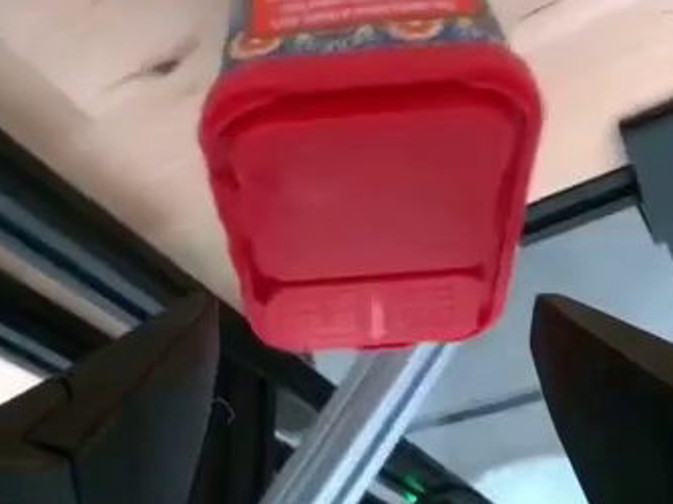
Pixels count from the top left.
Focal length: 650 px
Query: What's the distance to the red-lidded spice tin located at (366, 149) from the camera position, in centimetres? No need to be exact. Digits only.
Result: 9
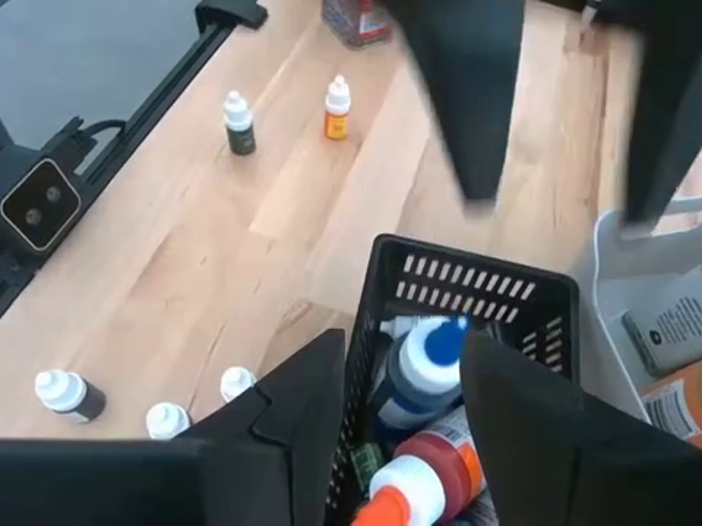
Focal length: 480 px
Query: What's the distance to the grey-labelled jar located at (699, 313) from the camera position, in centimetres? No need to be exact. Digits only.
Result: 24
